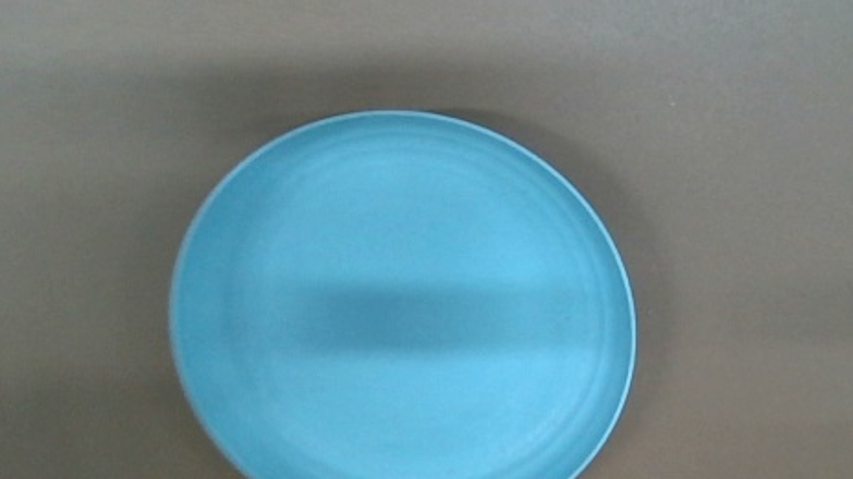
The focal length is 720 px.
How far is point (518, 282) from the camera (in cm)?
31.3
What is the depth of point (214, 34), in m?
0.289
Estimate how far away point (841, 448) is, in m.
0.341
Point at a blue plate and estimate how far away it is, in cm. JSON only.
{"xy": [402, 304], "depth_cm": 31.7}
